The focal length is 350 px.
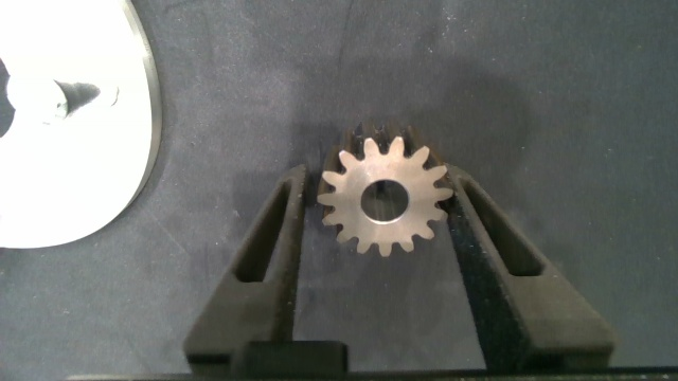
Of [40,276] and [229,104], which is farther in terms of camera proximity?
[40,276]

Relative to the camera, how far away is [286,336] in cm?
7.3

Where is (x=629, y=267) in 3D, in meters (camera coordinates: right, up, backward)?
(0.122, -0.033, -0.146)

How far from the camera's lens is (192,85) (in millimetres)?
118

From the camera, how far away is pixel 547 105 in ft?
0.385

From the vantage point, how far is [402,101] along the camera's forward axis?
0.388 ft

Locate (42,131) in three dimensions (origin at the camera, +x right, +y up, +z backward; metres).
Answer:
(-0.105, 0.021, -0.119)

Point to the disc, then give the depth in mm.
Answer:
(64, 159), 124 mm

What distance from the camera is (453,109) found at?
0.390ft

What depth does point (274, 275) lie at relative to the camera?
77mm

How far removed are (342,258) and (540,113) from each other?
0.308ft

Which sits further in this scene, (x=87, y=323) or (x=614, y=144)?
(x=87, y=323)

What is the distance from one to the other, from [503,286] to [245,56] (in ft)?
0.334

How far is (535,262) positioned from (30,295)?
21.4cm

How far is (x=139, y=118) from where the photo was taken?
11.7cm

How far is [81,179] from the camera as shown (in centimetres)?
12.7

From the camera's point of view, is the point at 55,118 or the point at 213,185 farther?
the point at 213,185

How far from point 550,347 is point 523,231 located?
3.42 inches
